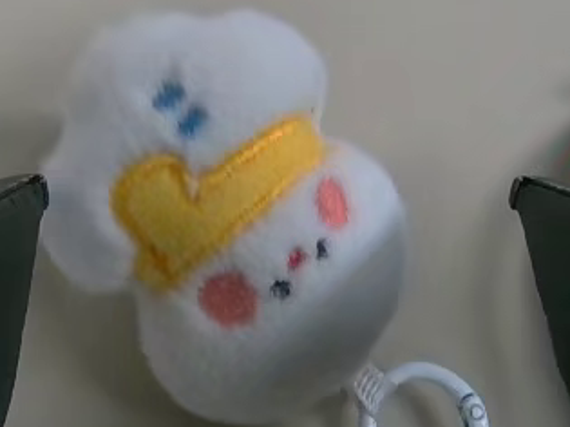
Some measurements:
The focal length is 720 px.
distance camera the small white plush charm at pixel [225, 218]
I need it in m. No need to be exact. Depth: 0.11 metres.
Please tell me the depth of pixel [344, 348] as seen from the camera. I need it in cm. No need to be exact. About 11 centimetres from the camera.
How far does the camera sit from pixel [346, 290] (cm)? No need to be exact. Roughly 11 centimetres.
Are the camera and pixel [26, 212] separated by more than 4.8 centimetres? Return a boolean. True
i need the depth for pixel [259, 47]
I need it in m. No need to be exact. Somewhere near 0.11 metres.
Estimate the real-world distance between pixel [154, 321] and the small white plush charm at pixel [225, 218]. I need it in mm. 20 millimetres or so.
